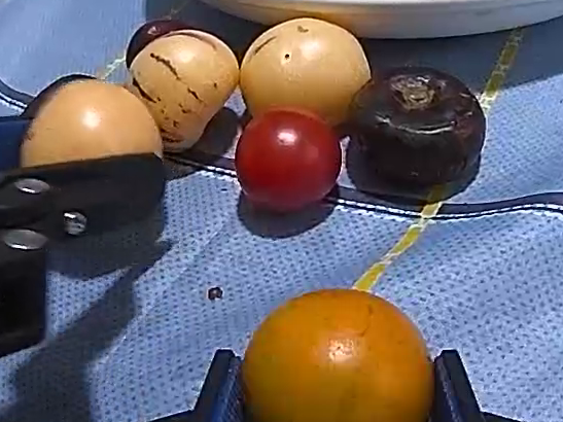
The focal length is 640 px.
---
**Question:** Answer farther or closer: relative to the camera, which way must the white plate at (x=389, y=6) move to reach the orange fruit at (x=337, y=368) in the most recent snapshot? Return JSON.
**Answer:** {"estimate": "closer"}

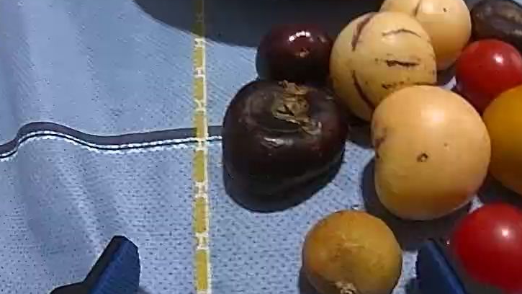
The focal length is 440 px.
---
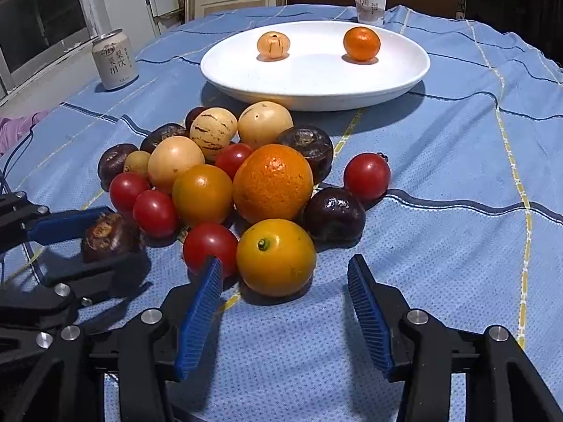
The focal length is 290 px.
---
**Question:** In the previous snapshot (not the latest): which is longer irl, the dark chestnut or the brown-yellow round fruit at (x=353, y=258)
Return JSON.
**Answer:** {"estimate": "dark chestnut"}

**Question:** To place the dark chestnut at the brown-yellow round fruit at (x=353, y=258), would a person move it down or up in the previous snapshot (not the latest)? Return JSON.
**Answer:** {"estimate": "down"}

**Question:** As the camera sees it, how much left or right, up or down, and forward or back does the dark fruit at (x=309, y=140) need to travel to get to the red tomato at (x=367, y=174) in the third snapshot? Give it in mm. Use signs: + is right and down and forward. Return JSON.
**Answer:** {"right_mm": 31, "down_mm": 24, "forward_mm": -32}

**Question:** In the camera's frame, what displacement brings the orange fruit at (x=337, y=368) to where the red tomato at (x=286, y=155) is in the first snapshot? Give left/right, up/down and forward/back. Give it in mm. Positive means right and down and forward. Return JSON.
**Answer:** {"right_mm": -14, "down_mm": -42, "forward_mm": 65}

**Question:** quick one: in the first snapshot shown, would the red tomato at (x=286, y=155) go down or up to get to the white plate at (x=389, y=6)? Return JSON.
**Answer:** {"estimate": "up"}

